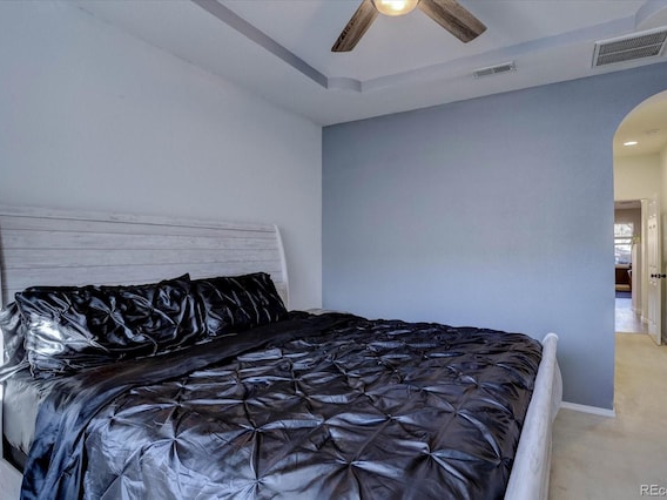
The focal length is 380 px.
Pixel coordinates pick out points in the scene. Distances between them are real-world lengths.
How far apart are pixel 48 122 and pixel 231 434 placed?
2.07m

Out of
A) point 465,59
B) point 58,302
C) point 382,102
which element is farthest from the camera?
point 382,102

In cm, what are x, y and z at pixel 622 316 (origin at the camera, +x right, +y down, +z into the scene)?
(572, 131, 745)

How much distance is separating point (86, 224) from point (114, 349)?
0.82m

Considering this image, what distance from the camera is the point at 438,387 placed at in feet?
4.78

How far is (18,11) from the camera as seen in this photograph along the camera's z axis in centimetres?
204

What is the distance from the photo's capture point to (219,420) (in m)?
1.22

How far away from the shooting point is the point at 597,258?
307 centimetres

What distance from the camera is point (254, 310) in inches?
104

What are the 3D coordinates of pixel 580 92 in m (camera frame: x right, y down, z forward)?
(2.04, -1.30, 3.12)

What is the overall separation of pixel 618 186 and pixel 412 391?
257 inches

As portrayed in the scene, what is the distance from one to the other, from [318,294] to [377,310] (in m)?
0.72

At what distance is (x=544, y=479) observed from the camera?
3.92 ft

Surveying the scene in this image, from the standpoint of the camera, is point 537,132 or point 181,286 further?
point 537,132

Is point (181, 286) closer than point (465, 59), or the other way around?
point (181, 286)

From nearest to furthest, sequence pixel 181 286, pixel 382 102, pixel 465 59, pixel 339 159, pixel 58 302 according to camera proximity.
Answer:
1. pixel 58 302
2. pixel 181 286
3. pixel 465 59
4. pixel 382 102
5. pixel 339 159

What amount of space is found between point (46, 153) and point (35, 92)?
33cm

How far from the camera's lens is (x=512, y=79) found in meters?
3.15

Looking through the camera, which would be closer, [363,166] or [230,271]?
[230,271]

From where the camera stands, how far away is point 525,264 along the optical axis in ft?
11.0

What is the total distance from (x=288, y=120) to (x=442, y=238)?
1966 mm

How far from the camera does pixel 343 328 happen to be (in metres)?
2.68

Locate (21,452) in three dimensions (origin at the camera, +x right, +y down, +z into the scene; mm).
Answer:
(-1318, 857, 1645)
